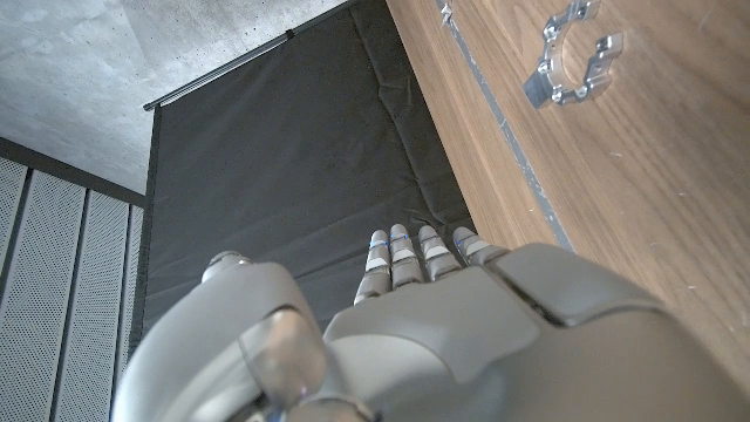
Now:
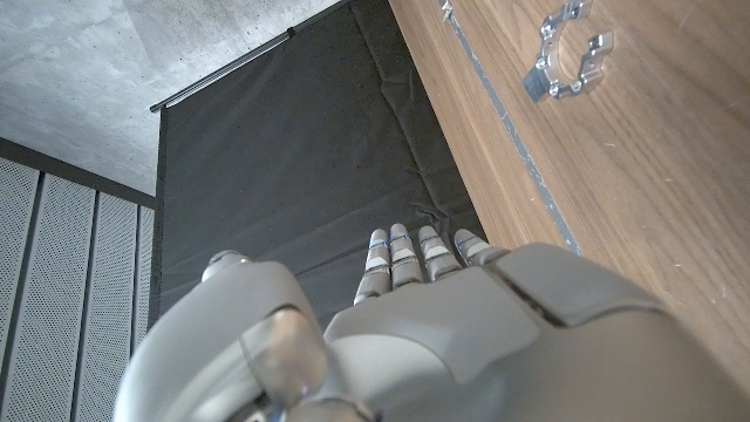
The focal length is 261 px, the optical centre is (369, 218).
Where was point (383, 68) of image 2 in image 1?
[381, 73]
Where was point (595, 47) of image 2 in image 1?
[603, 49]
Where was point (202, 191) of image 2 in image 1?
[193, 192]
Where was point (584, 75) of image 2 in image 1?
[590, 80]
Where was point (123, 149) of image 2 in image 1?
[116, 147]
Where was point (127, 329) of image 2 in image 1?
[113, 331]
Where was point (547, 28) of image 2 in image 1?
[551, 30]
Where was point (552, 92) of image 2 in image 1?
[555, 97]
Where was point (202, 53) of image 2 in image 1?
[198, 52]
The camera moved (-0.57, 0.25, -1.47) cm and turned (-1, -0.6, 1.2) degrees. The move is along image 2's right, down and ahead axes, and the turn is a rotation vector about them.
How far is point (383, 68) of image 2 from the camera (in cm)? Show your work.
Match in image 1: (381, 73)
Lens distortion: small, but non-square pixels can throw off triangulation
Depth by eye: about 73.9 cm
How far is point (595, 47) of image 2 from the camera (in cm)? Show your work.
Match in image 1: (603, 49)
Lens distortion: small, but non-square pixels can throw off triangulation
Depth by eye: about 16.3 cm
